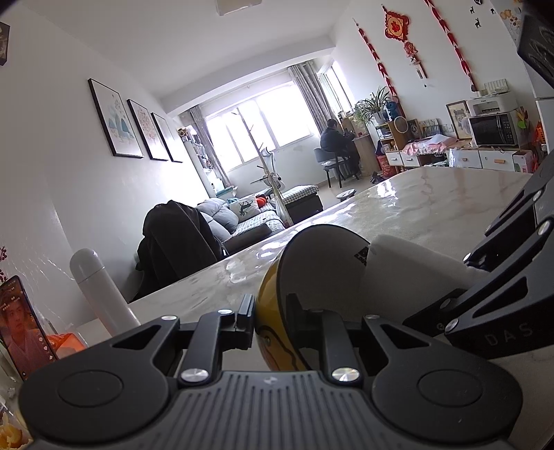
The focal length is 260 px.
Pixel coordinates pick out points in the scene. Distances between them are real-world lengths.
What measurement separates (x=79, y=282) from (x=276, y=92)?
5.315 meters

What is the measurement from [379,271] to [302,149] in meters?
5.068

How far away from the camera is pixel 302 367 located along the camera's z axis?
0.100m

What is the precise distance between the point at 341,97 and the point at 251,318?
16.934 ft

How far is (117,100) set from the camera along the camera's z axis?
1.725 meters

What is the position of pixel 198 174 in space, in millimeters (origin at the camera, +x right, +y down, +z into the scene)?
(-1186, -1038, 4035)

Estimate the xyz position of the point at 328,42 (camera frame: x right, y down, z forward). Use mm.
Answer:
(1001, -3398, 3417)

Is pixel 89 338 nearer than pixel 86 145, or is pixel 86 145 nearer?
pixel 89 338

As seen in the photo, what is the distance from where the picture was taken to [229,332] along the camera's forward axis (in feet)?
0.341

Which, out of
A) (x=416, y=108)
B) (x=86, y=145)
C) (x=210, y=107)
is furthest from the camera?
(x=210, y=107)

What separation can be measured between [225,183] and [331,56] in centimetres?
318.9

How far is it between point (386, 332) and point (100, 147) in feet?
5.962

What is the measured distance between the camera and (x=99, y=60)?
1571 millimetres

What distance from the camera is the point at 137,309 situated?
0.542m

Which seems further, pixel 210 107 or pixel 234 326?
pixel 210 107

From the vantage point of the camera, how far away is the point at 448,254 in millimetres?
237

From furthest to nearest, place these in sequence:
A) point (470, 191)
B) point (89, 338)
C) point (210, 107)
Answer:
1. point (210, 107)
2. point (89, 338)
3. point (470, 191)

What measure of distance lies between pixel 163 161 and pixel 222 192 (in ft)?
5.529

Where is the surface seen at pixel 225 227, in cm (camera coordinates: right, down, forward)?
(-49.2, -11.9, 280.4)

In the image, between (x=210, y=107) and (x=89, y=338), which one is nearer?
(x=89, y=338)

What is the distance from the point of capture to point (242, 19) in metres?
2.345

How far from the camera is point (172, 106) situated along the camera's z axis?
3.517 metres

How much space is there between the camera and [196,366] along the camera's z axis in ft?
0.209
